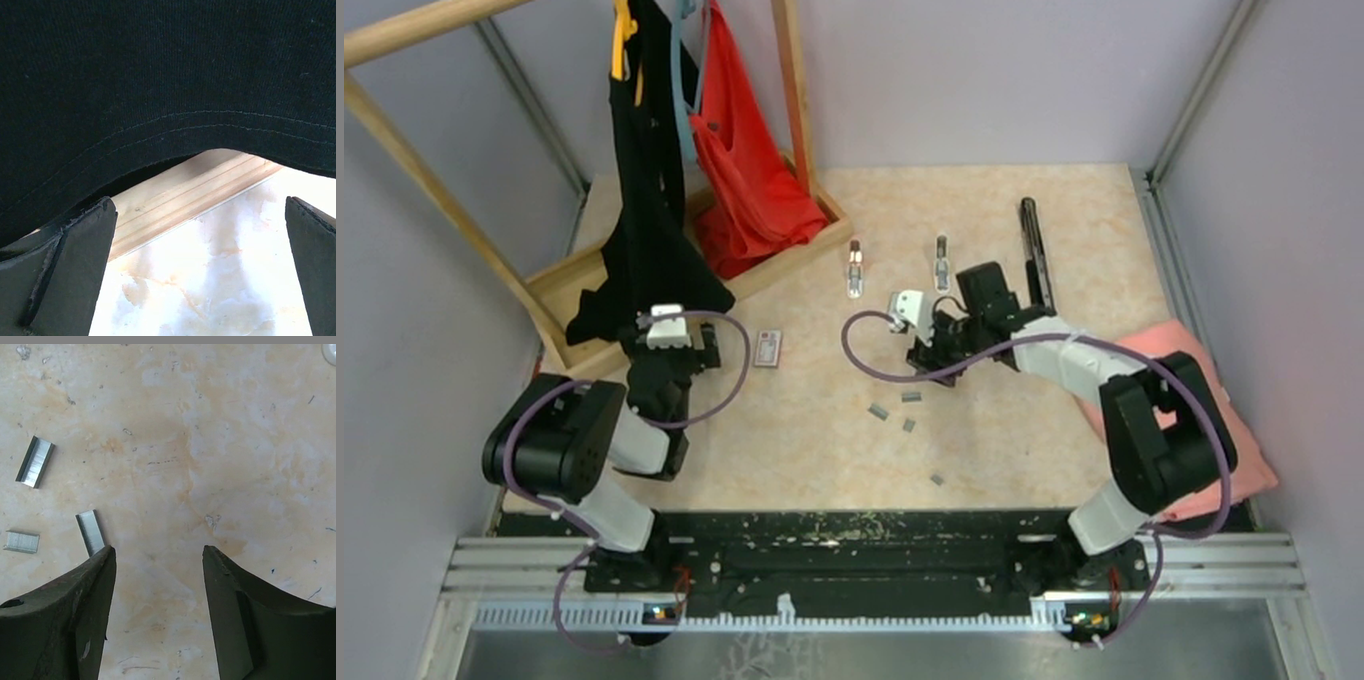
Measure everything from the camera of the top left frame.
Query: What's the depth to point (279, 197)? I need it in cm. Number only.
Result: 22.4
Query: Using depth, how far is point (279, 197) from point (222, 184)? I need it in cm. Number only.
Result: 5.1
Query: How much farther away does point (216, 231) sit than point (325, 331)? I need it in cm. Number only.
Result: 12.5
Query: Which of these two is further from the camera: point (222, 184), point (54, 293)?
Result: point (222, 184)
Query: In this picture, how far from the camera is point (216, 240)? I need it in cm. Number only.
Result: 21.6
